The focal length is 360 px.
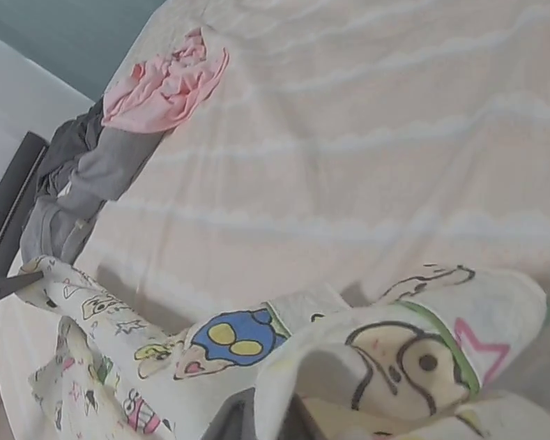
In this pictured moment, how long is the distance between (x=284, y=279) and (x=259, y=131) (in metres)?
0.170

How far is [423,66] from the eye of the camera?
0.833ft

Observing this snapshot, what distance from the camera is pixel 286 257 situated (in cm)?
25.9

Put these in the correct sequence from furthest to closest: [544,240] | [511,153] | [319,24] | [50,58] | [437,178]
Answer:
[50,58] → [319,24] → [437,178] → [511,153] → [544,240]

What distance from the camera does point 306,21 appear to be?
410mm

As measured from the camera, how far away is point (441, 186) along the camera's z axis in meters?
0.200

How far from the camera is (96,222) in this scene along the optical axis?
0.611m

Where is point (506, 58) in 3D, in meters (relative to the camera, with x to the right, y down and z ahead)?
(0.156, -0.106, 0.205)

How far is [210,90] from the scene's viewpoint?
50.5 cm

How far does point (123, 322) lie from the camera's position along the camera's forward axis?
0.833 ft

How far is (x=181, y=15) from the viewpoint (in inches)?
36.79

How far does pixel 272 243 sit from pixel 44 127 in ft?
8.680

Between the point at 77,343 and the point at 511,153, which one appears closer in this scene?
the point at 511,153

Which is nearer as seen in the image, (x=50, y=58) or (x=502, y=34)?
(x=502, y=34)

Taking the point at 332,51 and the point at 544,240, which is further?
the point at 332,51

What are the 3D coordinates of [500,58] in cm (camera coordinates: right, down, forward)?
(15.4, -10.7, 20.9)

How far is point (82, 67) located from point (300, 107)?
7.788 ft

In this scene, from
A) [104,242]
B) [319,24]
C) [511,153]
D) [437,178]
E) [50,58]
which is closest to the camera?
[511,153]

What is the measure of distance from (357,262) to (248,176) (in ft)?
0.527

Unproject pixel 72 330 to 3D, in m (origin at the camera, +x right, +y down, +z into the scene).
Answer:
(-0.254, 0.142, 0.408)

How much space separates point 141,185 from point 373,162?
382 mm

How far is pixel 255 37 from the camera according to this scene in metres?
0.479

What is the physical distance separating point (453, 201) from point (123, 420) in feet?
1.008
